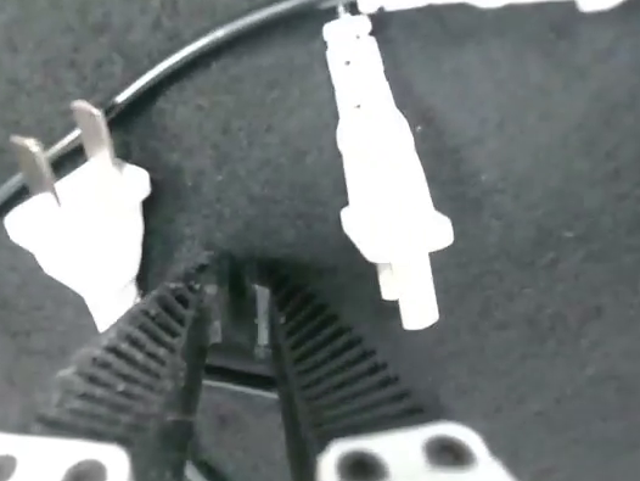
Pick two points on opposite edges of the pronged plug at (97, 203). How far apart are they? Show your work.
Physical span ≈ 2.5 cm
Endpoints: (30, 254), (143, 169)
Apparent span = √((143 - 30)² + (254 - 169)²) = 141 px
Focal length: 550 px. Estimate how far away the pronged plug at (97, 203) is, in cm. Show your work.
Depth = focal length × physical span / apparent span = 550 × 2.5 / 141 = 9.8 cm
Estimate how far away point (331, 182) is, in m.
0.105
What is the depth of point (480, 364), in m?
0.125
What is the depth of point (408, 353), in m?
0.125
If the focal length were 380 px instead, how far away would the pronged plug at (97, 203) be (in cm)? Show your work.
Depth = focal length × physical span / apparent span = 380 × 2.5 / 141 = 6.7 cm
